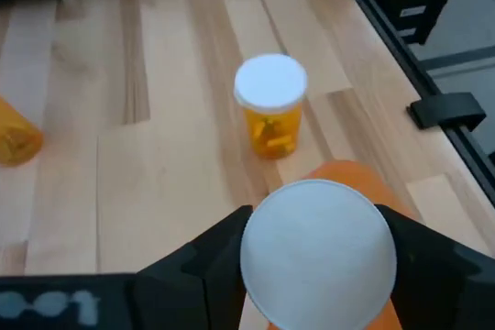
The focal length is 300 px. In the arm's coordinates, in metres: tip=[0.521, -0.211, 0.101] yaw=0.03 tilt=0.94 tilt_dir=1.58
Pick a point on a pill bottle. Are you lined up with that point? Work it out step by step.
Pill bottle: pixel (320, 252)
Where the gripper would land, going straight down: (316, 219)
Error right in the image ~ -0.002 m
Error up in the image ~ -0.017 m
Image right, in the arm's axes = (cos(yaw), sin(yaw)) = (cos(0.03), sin(0.03)) = (1.000, 0.030)
Image up, in the arm's axes = (-sin(yaw), cos(yaw)) = (-0.030, 1.000)
Move = error right * image right + error up * image up = -0.002 * (1.000, 0.030) + (-0.017) * (-0.030, 1.000) = (-0.001, -0.017) m
Target = tip + move = (0.521, -0.211) + (-0.001, -0.017) = (0.520, -0.228) m
Distance to move = sqrt((-0.001)**2 + (-0.017)**2) = 0.017 m
Lined up (within 0.02 m)? 0.017 < 0.02, so yes
